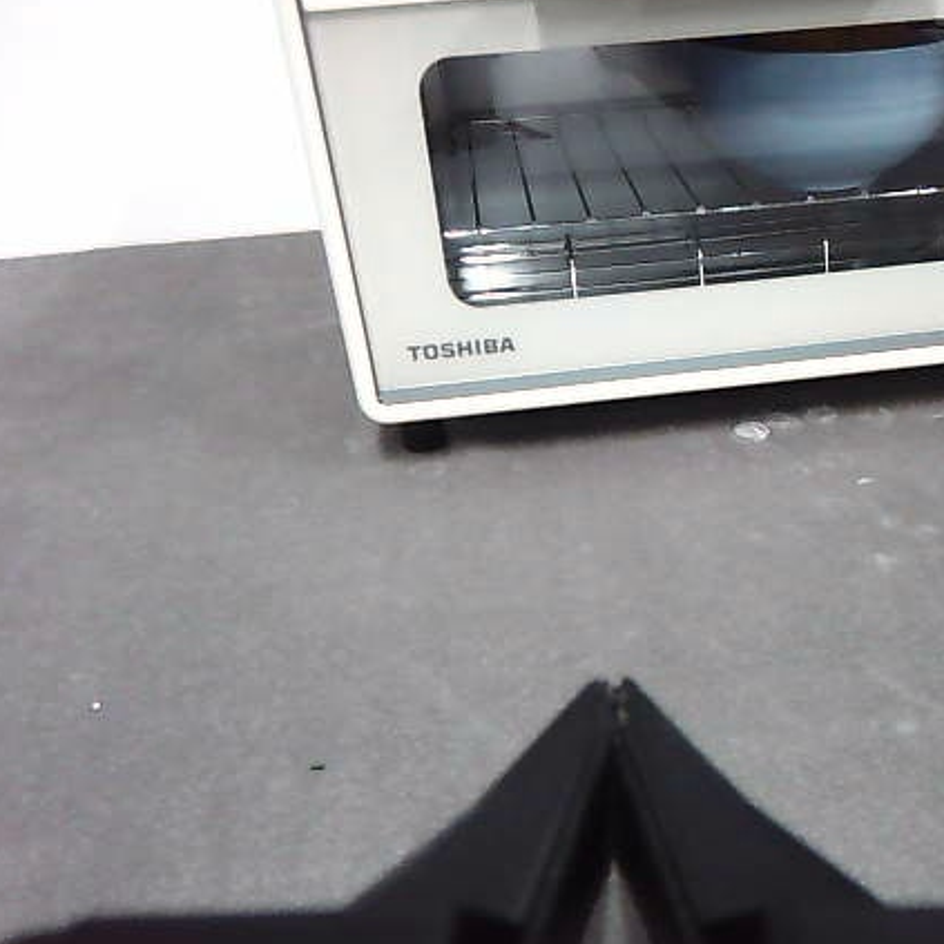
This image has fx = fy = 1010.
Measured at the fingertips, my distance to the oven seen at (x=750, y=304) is 30.0 centimetres.
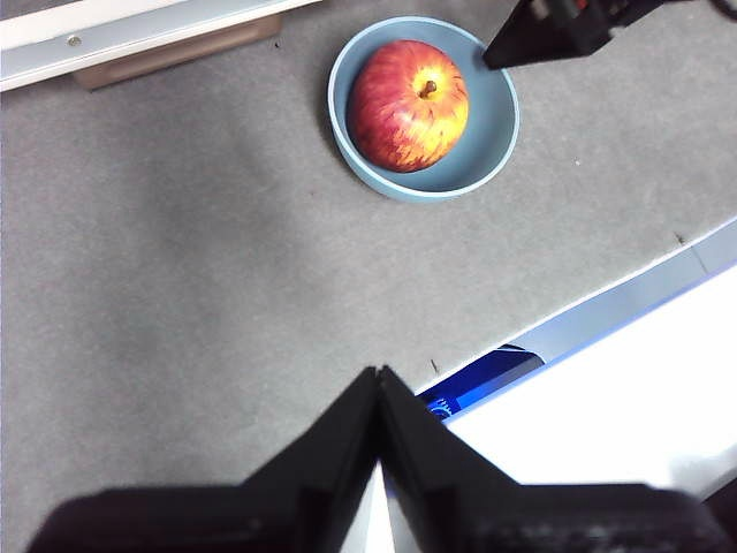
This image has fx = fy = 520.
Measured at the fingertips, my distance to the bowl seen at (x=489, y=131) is 25.6 centimetres.
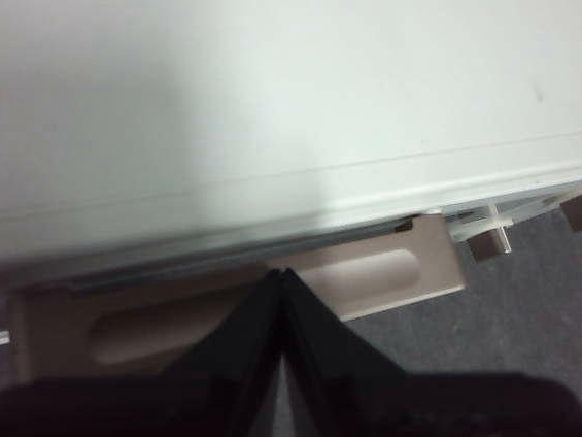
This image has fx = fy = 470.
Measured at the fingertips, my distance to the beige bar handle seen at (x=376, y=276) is 3.6 centimetres.
